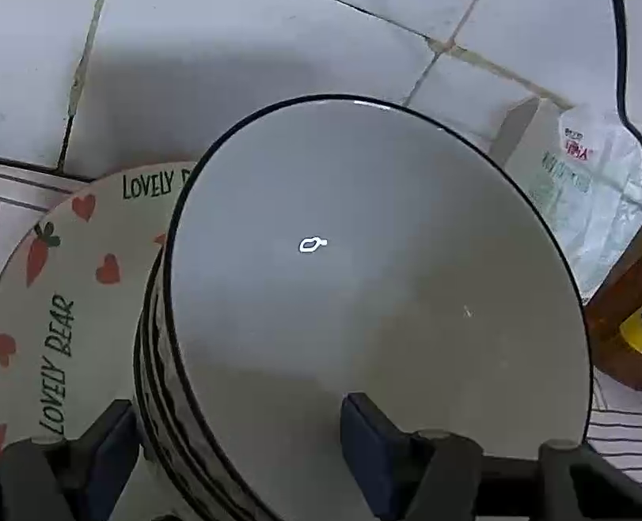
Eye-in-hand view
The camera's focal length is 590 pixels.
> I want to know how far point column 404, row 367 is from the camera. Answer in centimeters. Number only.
17.9
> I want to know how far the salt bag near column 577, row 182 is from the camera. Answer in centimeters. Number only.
29.7
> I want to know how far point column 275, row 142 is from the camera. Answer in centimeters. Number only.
15.1
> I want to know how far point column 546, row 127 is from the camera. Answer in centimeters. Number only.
29.3
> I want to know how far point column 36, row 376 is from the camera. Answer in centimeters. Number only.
17.4
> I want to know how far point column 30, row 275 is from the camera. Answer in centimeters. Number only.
18.6
